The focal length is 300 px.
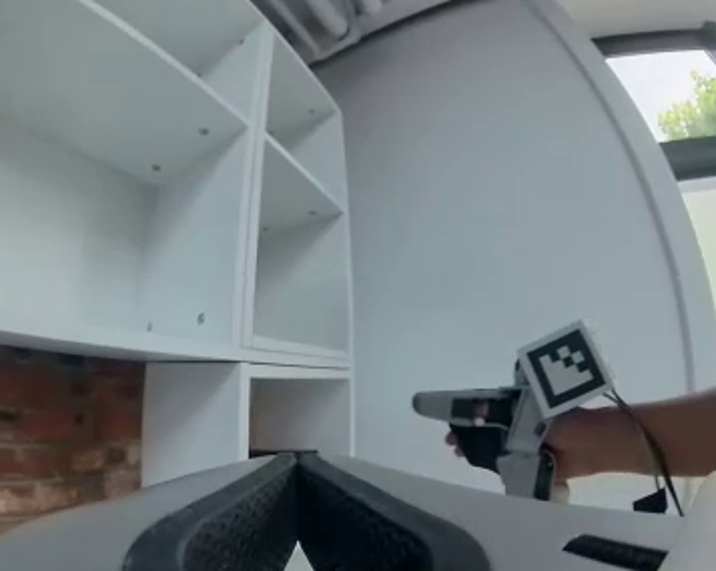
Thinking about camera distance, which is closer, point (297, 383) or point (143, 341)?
point (143, 341)

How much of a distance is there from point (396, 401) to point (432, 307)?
268 millimetres

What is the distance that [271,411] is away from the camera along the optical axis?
58.5cm

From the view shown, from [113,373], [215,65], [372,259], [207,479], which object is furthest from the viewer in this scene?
[372,259]

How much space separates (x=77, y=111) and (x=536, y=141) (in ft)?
3.429

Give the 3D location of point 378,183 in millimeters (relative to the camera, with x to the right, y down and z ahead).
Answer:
(72, -335, 995)

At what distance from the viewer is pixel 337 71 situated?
1.238 m

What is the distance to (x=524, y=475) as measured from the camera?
0.872ft

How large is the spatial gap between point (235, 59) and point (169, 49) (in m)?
0.173

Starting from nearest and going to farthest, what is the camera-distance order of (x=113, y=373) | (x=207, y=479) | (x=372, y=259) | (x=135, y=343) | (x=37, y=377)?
1. (x=207, y=479)
2. (x=135, y=343)
3. (x=37, y=377)
4. (x=113, y=373)
5. (x=372, y=259)

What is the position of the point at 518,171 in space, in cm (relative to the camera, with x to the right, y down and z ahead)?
(44.9, -31.2, 81.0)

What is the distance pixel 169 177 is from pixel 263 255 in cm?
29.8

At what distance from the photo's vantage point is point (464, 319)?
77.3 centimetres

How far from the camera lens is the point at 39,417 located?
261 millimetres

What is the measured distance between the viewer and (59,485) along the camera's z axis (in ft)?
0.851

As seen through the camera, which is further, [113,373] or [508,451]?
[113,373]

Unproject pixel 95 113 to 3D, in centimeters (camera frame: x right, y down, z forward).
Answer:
(-34.0, -25.1, 28.6)

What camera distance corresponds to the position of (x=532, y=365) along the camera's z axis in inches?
10.68

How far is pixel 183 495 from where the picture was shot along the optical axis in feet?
0.207

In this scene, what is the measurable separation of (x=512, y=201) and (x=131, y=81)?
2.818 ft

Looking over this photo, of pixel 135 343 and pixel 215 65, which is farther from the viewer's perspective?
pixel 215 65

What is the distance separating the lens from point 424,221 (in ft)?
2.920

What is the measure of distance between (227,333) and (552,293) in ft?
2.381
